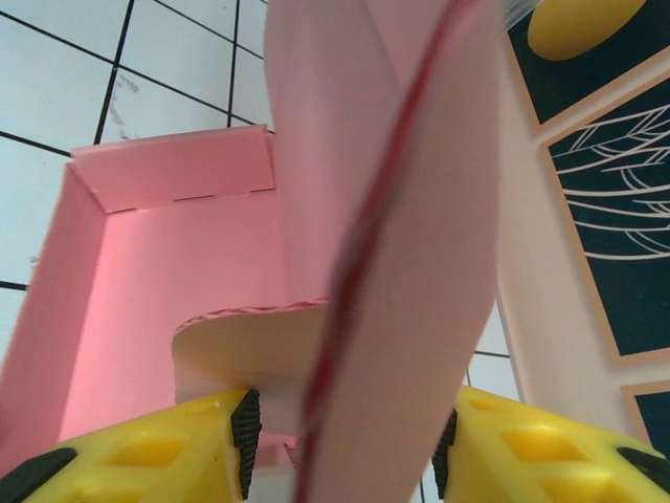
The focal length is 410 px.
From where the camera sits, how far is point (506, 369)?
51.7 centimetres

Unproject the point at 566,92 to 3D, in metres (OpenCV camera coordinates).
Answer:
(0.340, -0.239, 0.601)

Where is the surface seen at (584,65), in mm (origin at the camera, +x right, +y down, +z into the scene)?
(358, -272, 586)

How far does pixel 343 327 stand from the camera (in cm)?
6.7

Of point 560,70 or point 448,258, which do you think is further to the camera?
point 560,70

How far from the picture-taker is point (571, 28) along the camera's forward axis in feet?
2.024

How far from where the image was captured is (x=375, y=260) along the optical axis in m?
0.064

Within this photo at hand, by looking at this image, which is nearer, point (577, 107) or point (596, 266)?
point (596, 266)

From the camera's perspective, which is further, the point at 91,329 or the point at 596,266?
the point at 596,266

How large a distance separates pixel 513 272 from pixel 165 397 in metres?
0.521

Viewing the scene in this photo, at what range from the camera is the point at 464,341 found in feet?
0.231

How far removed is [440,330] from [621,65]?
2.159ft

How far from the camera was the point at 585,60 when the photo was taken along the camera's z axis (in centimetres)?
58.8

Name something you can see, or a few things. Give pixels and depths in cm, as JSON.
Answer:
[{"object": "upright wall", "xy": [408, 263], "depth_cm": 6.5}]

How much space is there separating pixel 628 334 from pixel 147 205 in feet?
1.702

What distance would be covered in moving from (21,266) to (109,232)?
0.051m

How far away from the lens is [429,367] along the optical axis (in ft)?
0.230

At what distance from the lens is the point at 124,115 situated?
323mm
